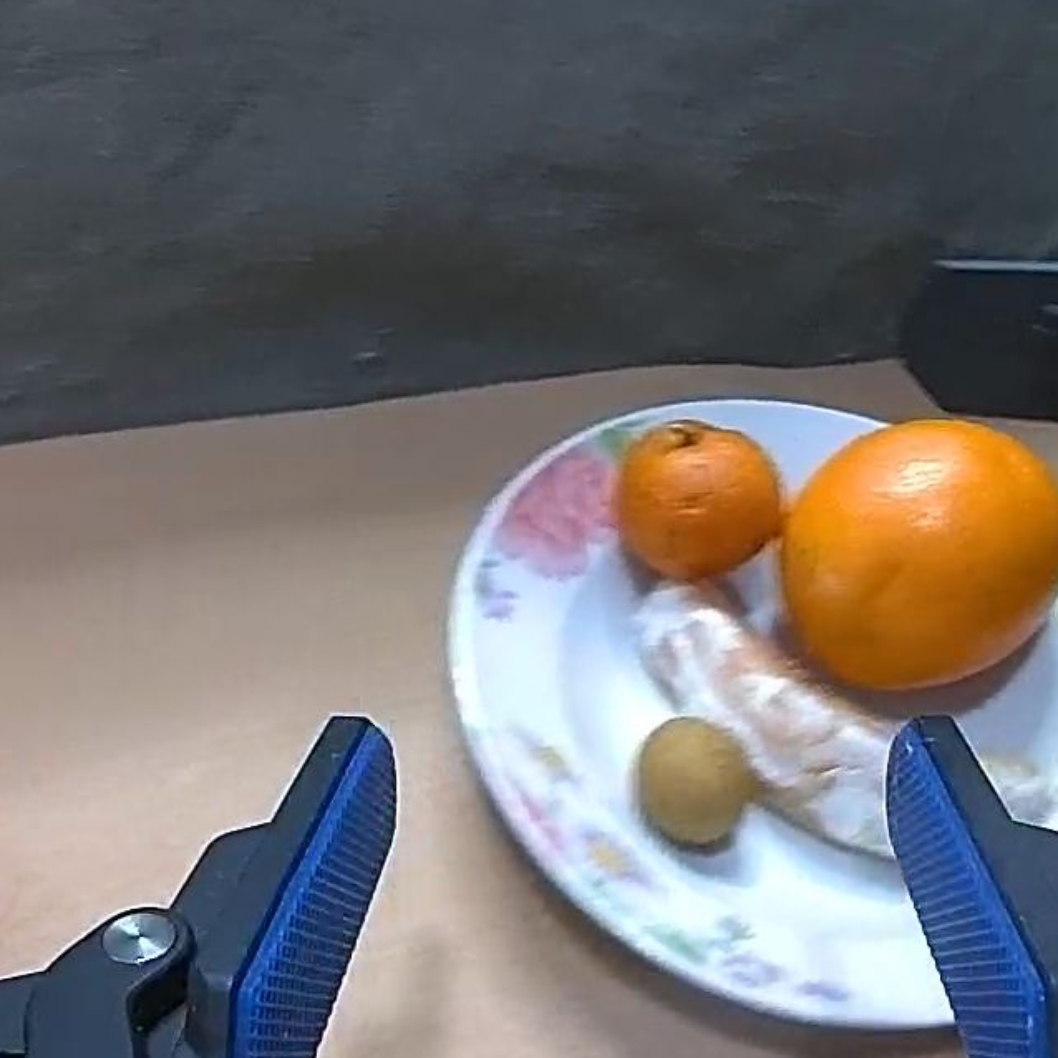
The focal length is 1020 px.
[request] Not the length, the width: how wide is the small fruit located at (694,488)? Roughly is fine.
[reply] 4 centimetres
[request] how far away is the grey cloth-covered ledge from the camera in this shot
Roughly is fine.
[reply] 20 centimetres
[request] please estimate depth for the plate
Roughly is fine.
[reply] 19 centimetres
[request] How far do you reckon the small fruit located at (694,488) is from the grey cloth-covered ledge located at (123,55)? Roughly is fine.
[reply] 17 centimetres
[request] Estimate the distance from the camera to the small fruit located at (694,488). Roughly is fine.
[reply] 23 centimetres
